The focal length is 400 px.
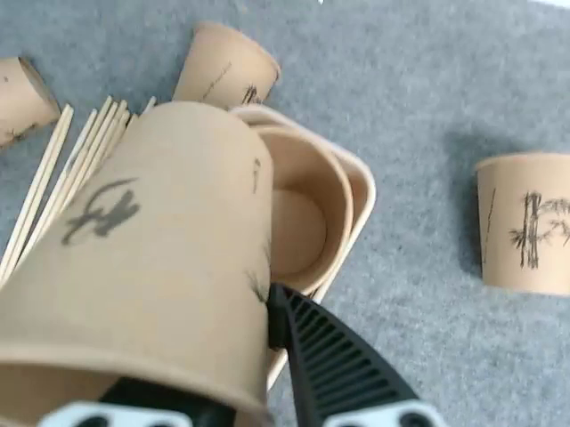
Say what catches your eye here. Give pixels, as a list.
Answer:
- basket [360,191]
- held cup [151,240]

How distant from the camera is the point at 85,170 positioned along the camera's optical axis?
13.05 inches

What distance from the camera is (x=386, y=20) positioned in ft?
1.15

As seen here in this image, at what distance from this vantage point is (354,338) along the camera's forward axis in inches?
3.96

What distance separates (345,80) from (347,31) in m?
0.05

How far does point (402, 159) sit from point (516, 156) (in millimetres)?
87

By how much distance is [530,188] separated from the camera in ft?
0.85

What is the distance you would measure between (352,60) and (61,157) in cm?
26.1

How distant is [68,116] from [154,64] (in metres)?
0.09

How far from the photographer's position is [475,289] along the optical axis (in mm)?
306

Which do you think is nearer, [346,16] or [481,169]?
[481,169]

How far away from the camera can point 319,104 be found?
341 mm

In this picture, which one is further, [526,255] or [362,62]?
[362,62]

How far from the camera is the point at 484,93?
0.34 meters

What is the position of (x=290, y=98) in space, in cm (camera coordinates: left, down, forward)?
(0.5, -9.9, 34.4)

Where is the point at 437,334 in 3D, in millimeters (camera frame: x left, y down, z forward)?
(-106, 91, 301)

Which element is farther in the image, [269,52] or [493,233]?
[269,52]

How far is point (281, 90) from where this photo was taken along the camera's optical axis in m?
0.35
